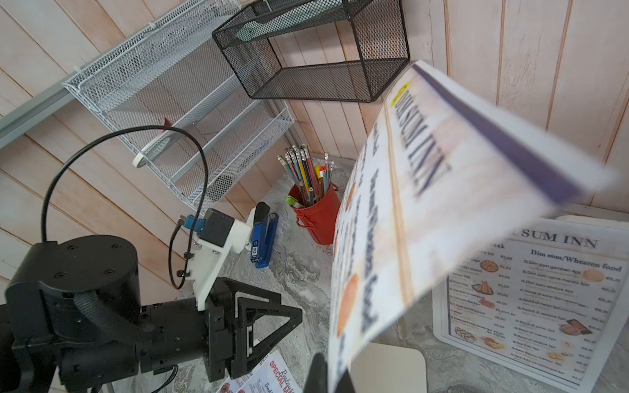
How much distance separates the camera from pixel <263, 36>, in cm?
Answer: Around 47.0 cm
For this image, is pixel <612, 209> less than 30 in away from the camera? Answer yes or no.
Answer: Yes
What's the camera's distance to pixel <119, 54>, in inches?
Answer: Around 20.2 in
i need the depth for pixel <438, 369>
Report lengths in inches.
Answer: Around 14.4 in
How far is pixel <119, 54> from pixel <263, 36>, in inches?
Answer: Around 10.2 in
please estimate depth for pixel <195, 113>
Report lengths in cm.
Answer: Around 60.2 cm
